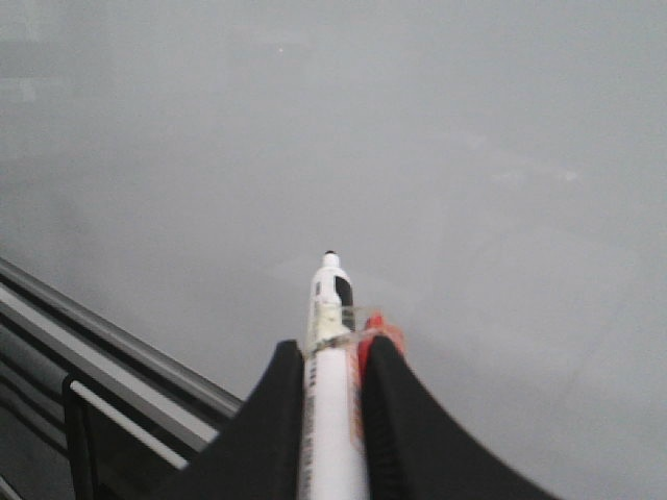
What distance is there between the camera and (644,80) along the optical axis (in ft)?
0.647

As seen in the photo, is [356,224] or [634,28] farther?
[356,224]

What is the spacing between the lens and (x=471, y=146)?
24.5cm

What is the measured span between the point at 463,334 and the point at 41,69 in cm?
40.2

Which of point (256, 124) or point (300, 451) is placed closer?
point (300, 451)

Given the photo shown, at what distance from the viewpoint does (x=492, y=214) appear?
0.813ft

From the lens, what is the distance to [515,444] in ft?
0.887

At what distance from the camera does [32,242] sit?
20.40 inches

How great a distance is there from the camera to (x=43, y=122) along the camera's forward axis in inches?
17.67

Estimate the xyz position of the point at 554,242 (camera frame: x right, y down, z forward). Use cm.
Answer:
(9.9, 0.1, 23.5)

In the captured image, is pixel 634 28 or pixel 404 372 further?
pixel 634 28

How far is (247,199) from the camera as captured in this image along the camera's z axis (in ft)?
1.094

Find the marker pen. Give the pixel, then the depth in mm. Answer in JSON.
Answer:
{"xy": [330, 417], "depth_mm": 88}

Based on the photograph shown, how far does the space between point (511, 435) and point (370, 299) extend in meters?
0.103

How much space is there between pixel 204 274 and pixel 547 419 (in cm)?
24.3

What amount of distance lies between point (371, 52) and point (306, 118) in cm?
5.4

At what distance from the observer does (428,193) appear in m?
0.263

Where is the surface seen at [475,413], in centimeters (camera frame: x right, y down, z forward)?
(7.5, 9.4, 27.9)
